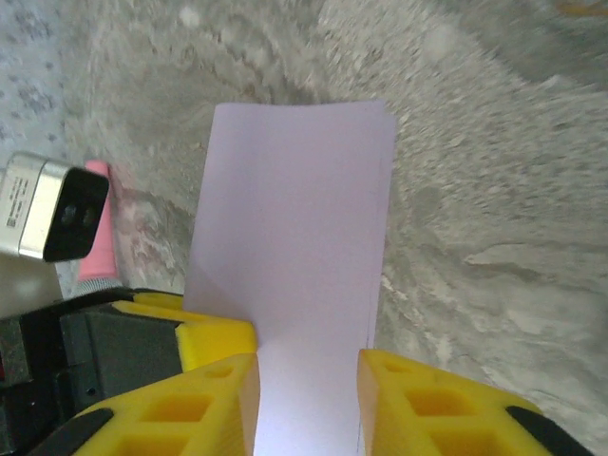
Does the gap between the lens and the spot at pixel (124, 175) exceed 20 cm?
yes
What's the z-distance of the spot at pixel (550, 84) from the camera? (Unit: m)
The camera is 0.102 m from the spot at pixel (550, 84).
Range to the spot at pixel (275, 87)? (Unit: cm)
Approximately 19.0 cm.
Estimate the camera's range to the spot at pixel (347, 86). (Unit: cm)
The spot at pixel (347, 86) sits about 15.6 cm away.
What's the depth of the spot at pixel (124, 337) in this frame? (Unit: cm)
About 14.4 cm from the camera.
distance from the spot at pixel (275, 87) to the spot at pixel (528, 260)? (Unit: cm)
Looks like 14.1 cm.
